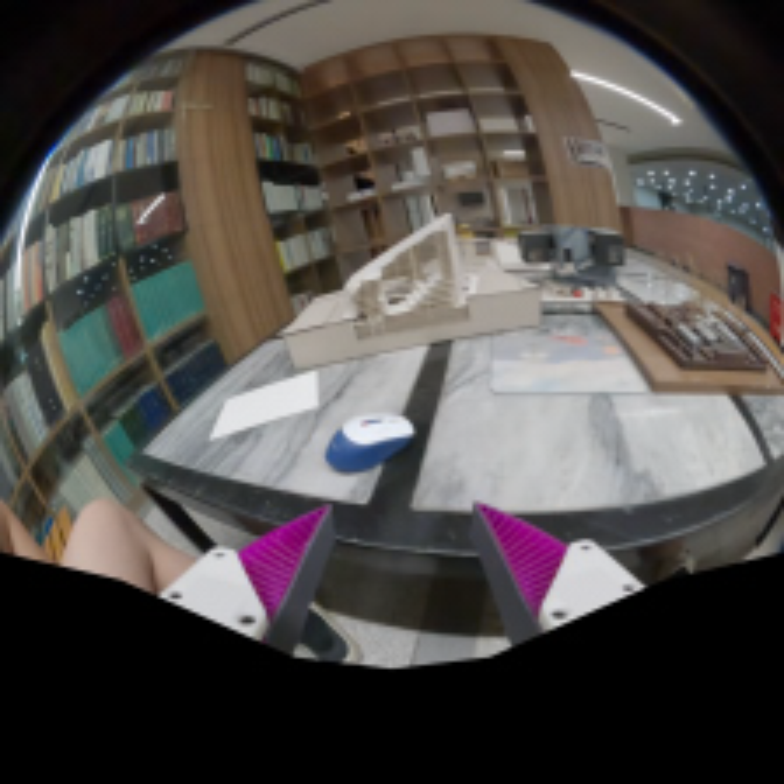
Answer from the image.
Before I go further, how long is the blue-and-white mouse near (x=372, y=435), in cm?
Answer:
close to 10.8 centimeters
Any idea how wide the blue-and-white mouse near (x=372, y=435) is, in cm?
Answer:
6.3 centimeters, roughly.
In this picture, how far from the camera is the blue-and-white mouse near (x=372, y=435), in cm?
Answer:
It's about 34.9 centimeters away.
